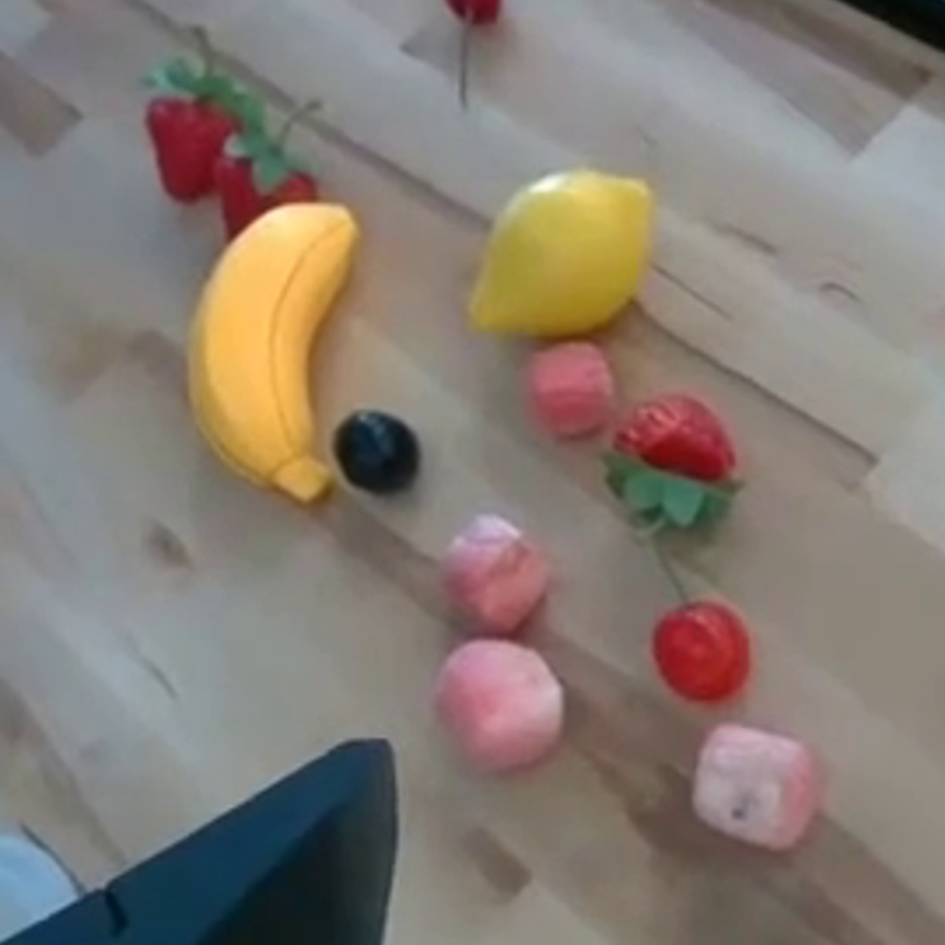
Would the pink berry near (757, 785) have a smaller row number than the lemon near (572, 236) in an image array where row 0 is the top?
no
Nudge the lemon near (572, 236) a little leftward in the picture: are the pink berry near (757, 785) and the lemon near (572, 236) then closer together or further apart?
further apart
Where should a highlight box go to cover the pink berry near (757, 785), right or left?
right
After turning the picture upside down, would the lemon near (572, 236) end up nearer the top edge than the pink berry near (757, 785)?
no
